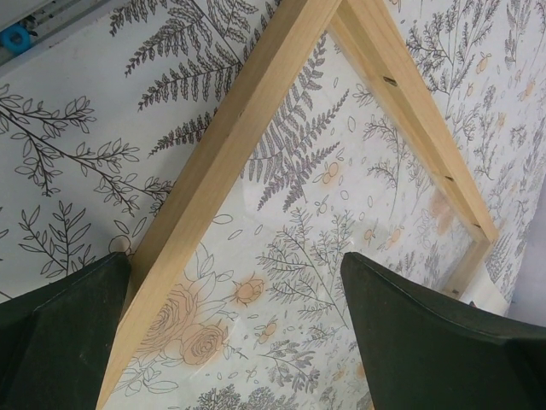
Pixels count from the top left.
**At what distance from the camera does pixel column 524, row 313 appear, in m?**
0.767 metres

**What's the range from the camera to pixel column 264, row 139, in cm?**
17.2 centimetres

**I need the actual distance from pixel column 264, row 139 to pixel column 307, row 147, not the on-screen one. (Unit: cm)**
3.0 centimetres

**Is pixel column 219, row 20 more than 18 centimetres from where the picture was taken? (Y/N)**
N

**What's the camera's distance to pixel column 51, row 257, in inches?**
5.0 inches

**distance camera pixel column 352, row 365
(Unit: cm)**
35.5 centimetres

